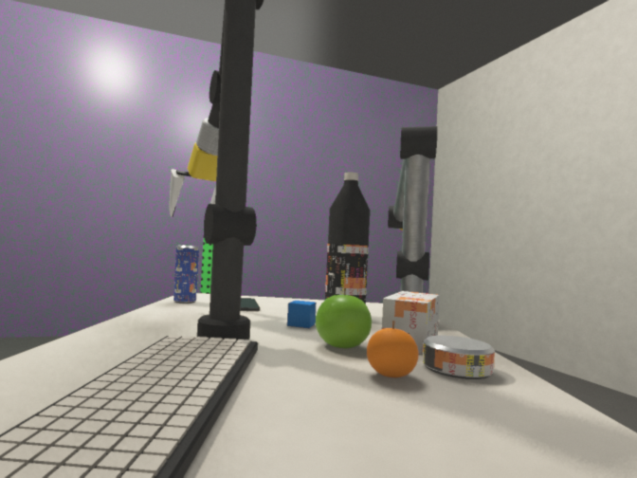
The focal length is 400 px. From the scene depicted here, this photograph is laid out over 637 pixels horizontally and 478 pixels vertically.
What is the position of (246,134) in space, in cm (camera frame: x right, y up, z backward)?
(-10.6, 15.6, -59.9)

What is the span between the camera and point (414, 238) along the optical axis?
84.3 cm

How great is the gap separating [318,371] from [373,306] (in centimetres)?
58.8

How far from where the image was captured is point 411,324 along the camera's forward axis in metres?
0.602

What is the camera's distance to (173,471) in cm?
23.3

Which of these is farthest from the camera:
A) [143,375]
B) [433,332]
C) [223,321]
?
[433,332]

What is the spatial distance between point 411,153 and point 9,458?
2.371 feet

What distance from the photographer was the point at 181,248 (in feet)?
3.028

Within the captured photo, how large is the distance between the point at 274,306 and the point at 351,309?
41.2 cm

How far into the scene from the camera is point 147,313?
77.9 centimetres

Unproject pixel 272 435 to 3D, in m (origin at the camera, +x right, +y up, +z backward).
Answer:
(-0.036, -0.153, -0.314)

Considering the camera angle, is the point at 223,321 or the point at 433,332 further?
the point at 433,332

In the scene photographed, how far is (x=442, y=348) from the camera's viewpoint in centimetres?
50.3

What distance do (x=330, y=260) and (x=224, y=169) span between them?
1.164 feet

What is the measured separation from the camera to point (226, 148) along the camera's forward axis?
585mm

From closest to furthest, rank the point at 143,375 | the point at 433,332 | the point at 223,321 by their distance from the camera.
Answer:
the point at 143,375 → the point at 223,321 → the point at 433,332

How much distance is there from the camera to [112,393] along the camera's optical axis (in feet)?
1.090

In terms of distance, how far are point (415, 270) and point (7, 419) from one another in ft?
2.349

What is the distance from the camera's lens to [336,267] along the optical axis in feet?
2.789

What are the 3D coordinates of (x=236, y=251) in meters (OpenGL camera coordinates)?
(-0.120, -0.019, -0.587)

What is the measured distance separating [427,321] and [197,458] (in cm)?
40.2
